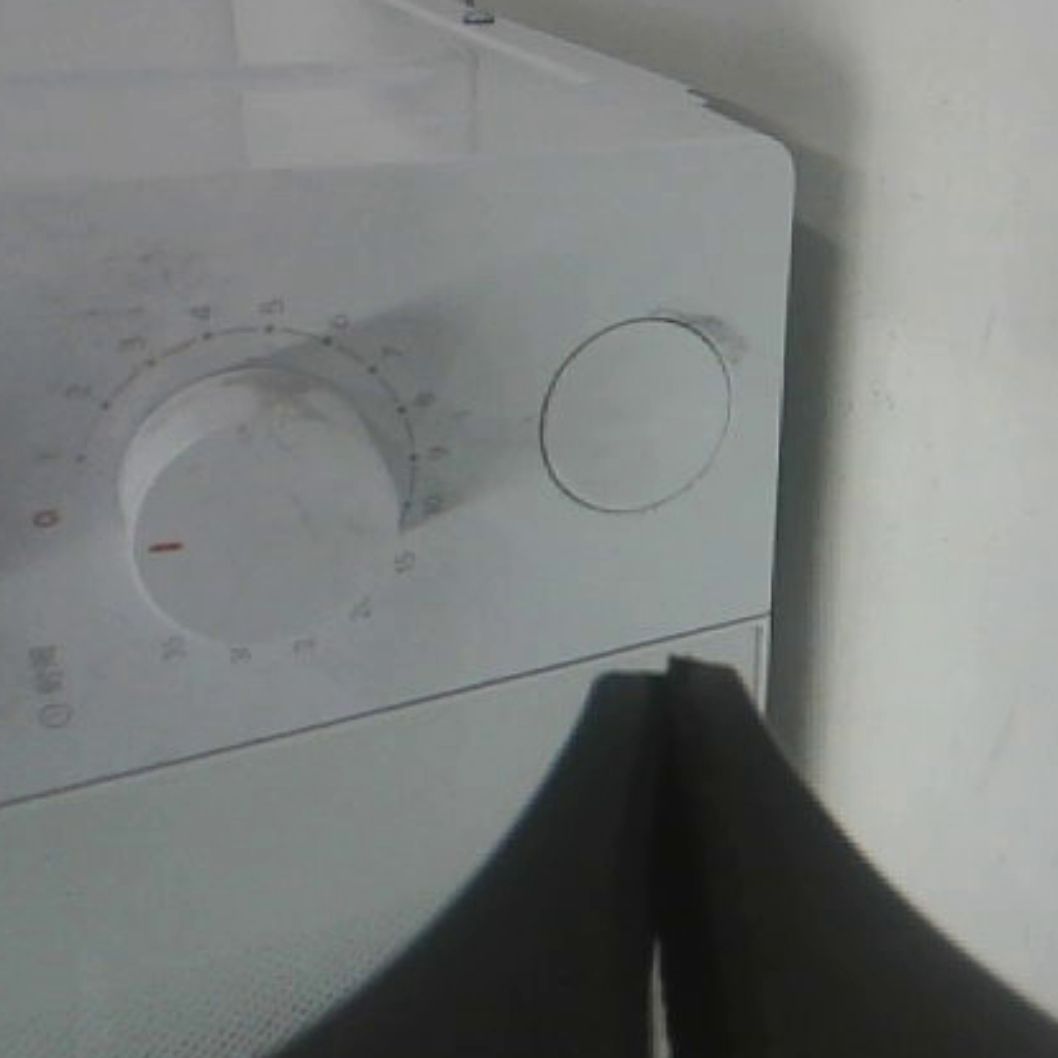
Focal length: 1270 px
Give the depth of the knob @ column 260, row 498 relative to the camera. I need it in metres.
Estimated at 0.176 metres.
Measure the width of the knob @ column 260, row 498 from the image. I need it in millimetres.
The knob @ column 260, row 498: about 35 millimetres.
